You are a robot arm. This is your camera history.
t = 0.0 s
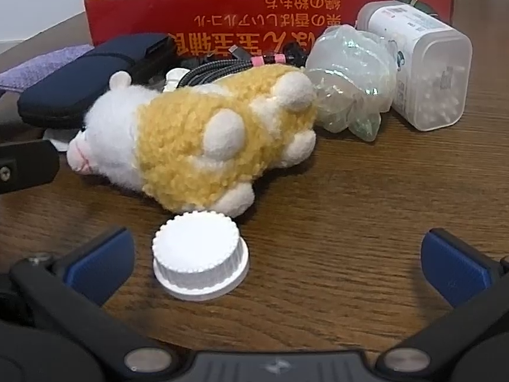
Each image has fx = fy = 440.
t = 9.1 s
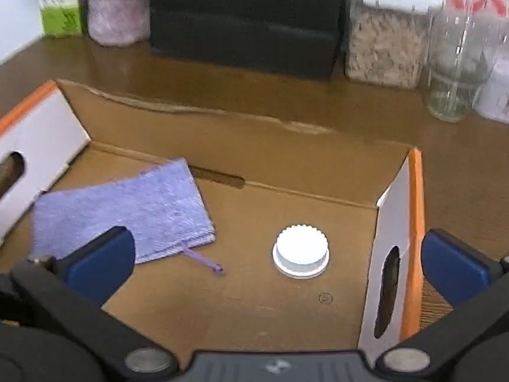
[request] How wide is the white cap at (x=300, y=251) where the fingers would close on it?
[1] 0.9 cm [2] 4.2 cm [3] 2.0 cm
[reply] 2
